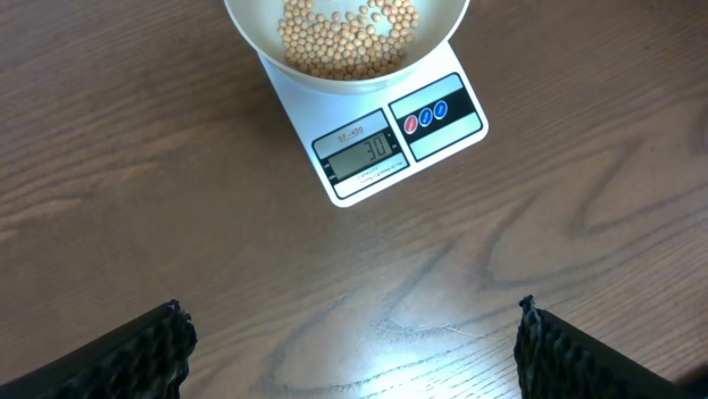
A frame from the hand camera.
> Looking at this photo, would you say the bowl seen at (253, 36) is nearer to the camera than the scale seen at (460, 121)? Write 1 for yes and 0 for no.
1
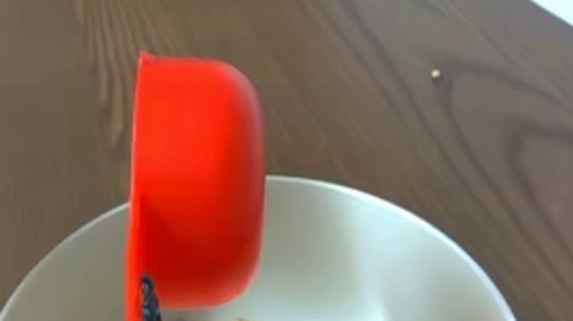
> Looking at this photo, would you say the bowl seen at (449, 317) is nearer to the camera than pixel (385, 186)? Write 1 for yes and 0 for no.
1
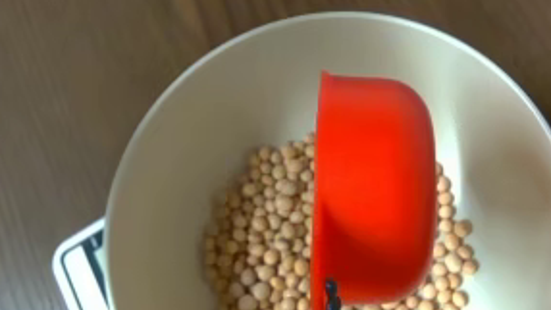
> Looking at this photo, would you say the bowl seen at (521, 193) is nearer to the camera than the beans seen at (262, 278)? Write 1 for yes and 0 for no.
1
